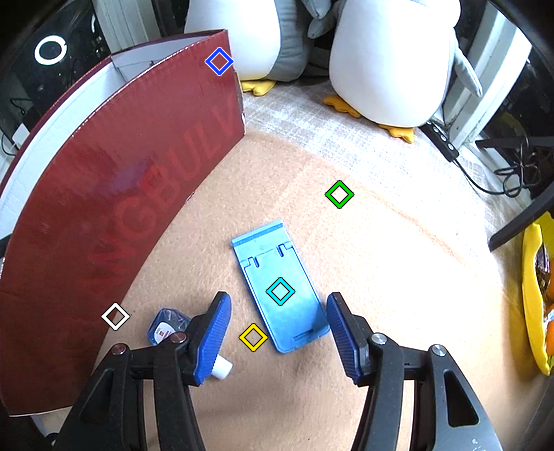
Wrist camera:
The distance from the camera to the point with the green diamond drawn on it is 0.15 m.
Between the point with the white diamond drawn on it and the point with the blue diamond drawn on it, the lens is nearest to the point with the blue diamond drawn on it.
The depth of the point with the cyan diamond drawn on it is 0.13 m.
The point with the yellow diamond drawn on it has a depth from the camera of 0.12 m.
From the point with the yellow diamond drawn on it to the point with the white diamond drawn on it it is 0.11 m.
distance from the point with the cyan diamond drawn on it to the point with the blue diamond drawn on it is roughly 0.15 m
